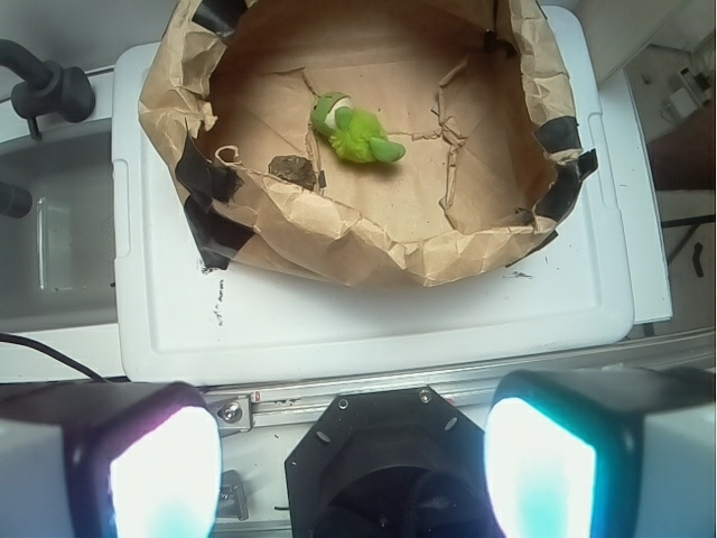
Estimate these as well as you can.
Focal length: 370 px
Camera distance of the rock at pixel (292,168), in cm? 27 cm.
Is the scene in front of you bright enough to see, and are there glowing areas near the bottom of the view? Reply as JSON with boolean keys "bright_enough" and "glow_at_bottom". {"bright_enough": true, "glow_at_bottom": true}
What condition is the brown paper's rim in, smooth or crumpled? crumpled
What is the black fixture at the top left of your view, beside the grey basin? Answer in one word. Faucet
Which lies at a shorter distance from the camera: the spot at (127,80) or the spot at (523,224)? The spot at (523,224).
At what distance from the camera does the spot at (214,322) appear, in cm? 29 cm.
